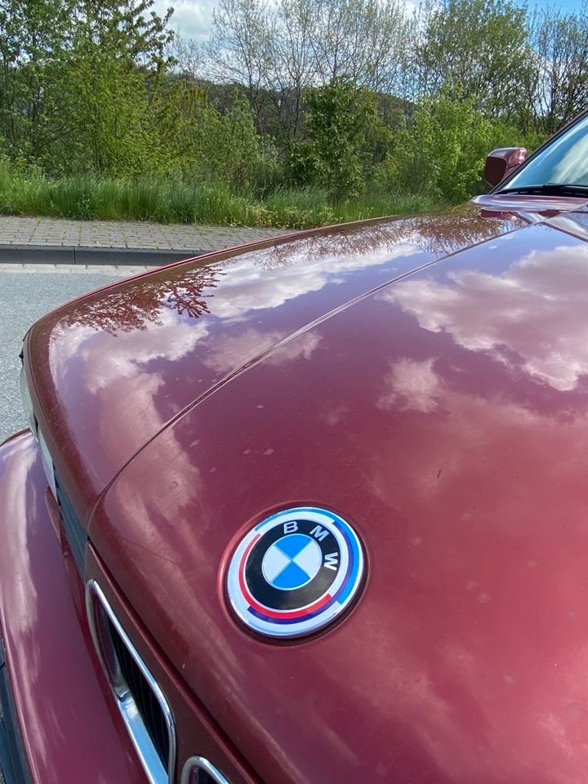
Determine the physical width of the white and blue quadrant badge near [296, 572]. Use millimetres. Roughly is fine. 81 mm
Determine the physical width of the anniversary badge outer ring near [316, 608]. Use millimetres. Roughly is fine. 80 mm
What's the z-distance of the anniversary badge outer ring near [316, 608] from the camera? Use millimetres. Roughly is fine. 479 mm
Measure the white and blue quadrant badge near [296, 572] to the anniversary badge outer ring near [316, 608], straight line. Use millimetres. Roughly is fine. 25 mm
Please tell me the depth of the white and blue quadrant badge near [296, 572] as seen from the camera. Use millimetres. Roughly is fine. 494 mm
